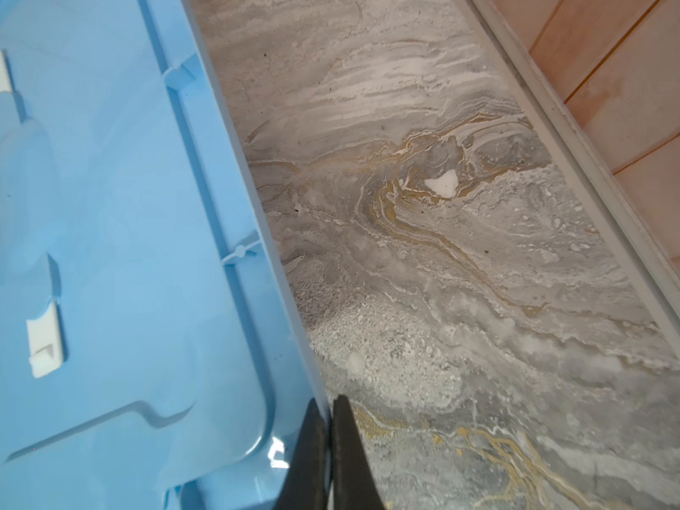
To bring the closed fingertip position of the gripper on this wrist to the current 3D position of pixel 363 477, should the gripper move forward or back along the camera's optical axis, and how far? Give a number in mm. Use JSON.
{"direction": "back", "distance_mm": 32}

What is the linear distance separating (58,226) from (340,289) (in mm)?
151

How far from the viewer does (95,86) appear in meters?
0.128

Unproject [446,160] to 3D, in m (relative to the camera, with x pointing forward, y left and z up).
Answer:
(0.201, -0.074, 0.062)

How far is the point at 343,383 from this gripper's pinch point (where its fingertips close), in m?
0.092

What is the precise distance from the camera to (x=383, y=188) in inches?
7.97

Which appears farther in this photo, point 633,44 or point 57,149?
point 633,44

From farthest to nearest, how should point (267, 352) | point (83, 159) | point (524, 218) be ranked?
point (524, 218) > point (83, 159) > point (267, 352)

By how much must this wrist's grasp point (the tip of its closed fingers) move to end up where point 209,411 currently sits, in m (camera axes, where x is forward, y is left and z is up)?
(0.007, 0.042, -0.004)

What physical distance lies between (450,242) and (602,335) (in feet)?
0.315

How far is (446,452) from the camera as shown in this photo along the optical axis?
0.170 metres

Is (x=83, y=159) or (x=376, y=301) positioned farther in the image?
(x=376, y=301)

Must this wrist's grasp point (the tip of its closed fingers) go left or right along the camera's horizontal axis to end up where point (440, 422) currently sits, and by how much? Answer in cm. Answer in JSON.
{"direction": "right", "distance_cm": 6.5}

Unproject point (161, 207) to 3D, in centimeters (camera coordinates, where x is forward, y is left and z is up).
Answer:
(11.2, 7.3, 1.8)

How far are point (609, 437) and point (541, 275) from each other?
0.086 meters

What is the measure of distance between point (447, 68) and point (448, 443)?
238 millimetres

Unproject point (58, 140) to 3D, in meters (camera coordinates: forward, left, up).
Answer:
(0.133, 0.139, 0.053)

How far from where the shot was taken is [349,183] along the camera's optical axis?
0.675 ft

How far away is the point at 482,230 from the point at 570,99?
0.155m

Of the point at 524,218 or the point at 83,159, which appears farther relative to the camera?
the point at 524,218

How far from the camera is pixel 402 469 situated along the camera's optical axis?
0.560 feet

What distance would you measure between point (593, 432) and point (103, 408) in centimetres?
24.4

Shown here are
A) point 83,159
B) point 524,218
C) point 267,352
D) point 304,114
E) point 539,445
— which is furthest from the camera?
point 304,114

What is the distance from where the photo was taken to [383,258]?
193 millimetres

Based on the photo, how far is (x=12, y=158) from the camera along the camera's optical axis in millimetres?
142

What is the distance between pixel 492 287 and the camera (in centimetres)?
18.3

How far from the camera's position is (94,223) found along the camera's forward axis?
12.2 centimetres
